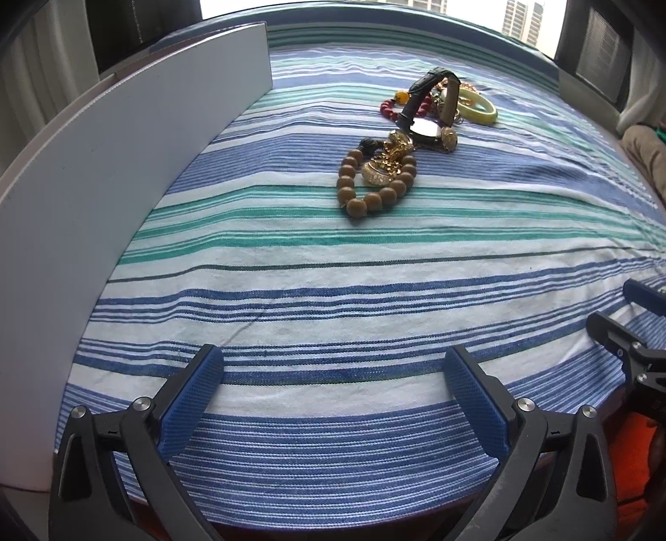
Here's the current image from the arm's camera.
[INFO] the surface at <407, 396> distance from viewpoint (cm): 10.0
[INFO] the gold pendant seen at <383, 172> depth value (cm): 17.2
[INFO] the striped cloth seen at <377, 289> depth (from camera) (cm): 12.7
